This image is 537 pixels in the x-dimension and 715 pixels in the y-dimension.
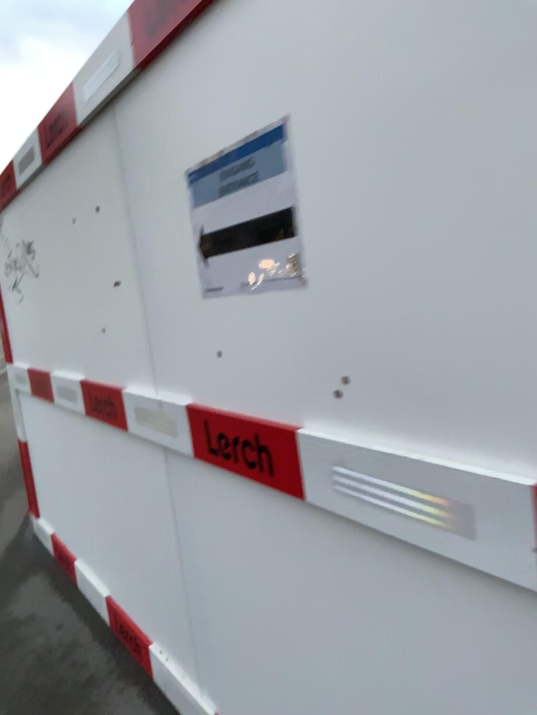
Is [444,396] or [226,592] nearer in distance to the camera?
[444,396]

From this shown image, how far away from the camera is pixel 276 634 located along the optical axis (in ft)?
4.72

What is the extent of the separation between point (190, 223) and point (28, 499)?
142 inches

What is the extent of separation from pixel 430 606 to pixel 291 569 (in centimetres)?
43

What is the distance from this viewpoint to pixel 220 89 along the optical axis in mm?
1215

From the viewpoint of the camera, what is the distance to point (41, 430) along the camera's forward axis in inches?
134

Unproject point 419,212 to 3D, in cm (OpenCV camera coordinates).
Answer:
(21, -19, 84)

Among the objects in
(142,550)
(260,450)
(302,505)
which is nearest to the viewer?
(302,505)

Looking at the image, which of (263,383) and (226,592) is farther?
(226,592)

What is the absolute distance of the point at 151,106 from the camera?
1511mm

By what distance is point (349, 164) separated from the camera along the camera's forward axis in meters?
0.94

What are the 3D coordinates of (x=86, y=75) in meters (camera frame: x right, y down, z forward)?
(-0.54, -0.83, 1.80)

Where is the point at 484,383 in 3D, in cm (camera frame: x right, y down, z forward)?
(29, 4, 80)

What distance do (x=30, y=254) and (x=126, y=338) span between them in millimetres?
1309

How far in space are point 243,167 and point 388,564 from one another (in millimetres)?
797

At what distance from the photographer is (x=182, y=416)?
64.9 inches

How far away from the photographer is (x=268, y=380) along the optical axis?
125cm

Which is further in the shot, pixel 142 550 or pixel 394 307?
pixel 142 550

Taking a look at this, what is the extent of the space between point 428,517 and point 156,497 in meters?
1.30

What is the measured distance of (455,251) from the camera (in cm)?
80

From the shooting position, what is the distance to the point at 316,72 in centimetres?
97

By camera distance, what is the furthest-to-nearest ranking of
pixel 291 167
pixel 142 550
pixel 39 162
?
1. pixel 39 162
2. pixel 142 550
3. pixel 291 167

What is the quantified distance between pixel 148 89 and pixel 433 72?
3.08 ft
